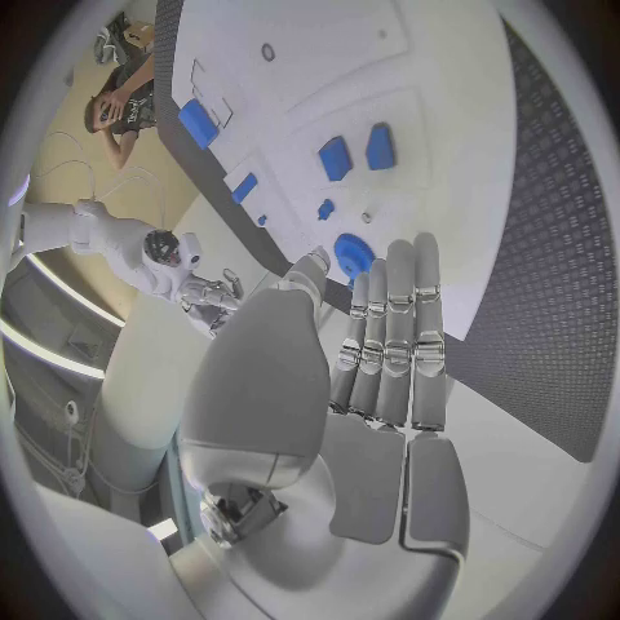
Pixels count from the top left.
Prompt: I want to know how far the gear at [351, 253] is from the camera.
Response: The gear at [351, 253] is at a depth of 7.2 inches.

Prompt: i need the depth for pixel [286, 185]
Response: The image puts pixel [286, 185] at a depth of 7.5 inches.

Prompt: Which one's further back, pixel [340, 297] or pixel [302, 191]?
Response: Of the two, pixel [340, 297] and pixel [302, 191], the farther is pixel [340, 297].

